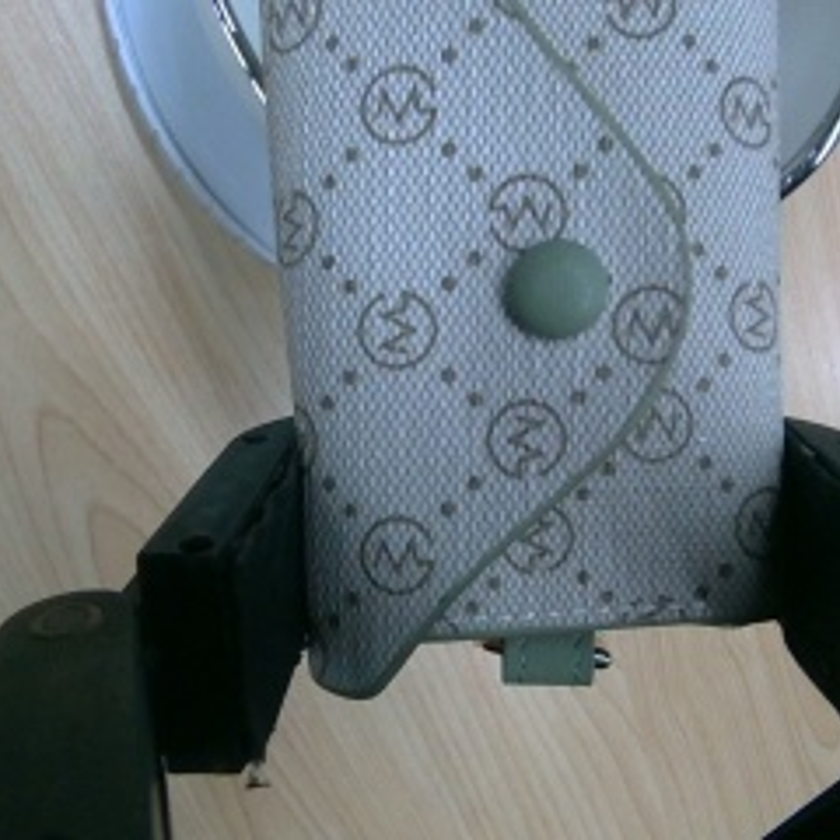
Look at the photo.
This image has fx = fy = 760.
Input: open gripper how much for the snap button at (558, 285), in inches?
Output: 0.4 inches.
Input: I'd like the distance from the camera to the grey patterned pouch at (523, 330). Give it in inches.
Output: 3.0 inches.
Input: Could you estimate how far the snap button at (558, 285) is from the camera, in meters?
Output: 0.074 meters.
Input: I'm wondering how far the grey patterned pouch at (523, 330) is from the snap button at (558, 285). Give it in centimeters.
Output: 0.6 centimeters.
